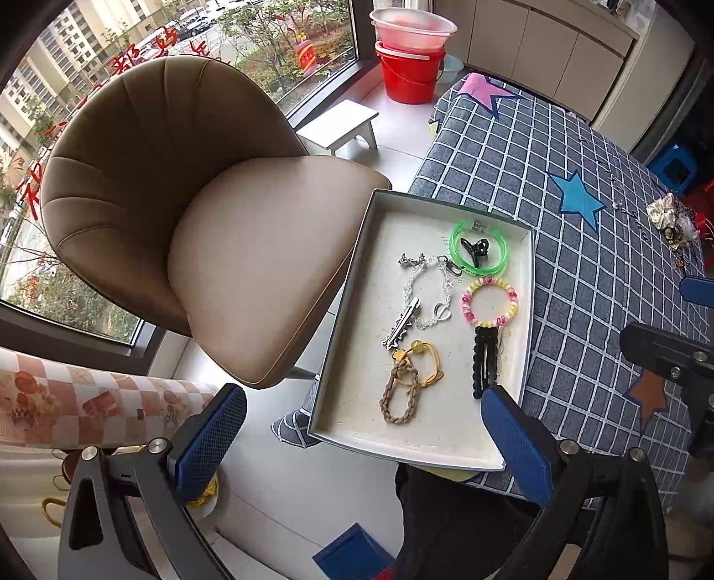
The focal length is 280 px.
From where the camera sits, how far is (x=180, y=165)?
19.73 inches

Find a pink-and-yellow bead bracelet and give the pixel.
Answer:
(489,301)

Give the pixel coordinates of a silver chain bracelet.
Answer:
[444,285]

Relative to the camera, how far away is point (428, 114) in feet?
3.96

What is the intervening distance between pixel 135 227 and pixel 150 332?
0.47 m

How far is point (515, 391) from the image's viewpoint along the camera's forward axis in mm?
256

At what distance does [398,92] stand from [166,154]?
1177mm

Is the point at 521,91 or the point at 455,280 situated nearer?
the point at 455,280

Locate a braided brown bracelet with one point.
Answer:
[398, 395]

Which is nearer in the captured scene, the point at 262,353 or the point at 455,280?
the point at 455,280

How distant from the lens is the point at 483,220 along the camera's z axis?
323 mm

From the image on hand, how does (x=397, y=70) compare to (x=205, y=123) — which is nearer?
(x=205, y=123)

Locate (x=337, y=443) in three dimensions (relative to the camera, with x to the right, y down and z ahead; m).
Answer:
(-0.020, 0.149, 0.246)

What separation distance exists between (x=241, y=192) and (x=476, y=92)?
1.811 ft

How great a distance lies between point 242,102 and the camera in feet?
1.48

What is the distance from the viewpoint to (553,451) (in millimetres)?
59

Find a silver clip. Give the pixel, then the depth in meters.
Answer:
[402,322], 0.301 meters

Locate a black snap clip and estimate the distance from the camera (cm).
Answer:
(485, 360), 28.1 cm

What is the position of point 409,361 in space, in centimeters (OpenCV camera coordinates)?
(5.5, 7.5, 28.7)

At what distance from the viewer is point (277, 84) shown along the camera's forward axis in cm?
88.5

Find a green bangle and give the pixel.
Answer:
[503,247]

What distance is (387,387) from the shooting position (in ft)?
0.92

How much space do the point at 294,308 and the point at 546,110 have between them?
0.69 metres
